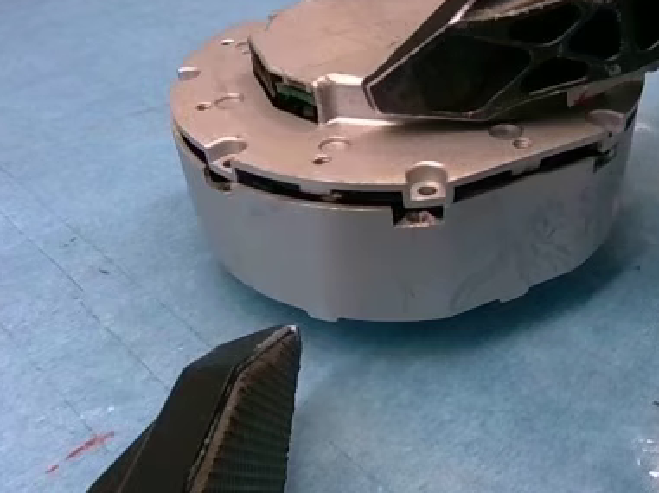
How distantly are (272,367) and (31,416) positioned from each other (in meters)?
0.052

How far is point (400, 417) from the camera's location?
0.115 m

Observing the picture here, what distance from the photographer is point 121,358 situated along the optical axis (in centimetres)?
13.4

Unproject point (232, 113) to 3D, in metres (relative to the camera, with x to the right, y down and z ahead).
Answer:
(-0.017, -0.024, 0.127)

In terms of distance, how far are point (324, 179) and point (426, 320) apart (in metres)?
0.042

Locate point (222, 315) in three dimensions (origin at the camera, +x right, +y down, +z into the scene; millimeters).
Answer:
(-21, 14, 140)

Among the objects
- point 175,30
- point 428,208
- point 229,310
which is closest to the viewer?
point 428,208

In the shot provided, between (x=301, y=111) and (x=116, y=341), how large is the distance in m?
0.058

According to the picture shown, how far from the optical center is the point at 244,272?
0.130 meters

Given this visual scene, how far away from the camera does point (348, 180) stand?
0.103 metres

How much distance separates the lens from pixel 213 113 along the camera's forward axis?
5.05 inches

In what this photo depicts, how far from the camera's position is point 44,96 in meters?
0.225

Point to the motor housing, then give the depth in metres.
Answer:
[400,246], 0.107 metres

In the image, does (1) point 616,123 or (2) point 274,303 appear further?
(2) point 274,303

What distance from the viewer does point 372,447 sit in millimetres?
111

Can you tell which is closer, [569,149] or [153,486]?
[153,486]

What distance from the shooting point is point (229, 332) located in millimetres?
136

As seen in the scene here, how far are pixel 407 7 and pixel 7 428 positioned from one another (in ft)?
0.348
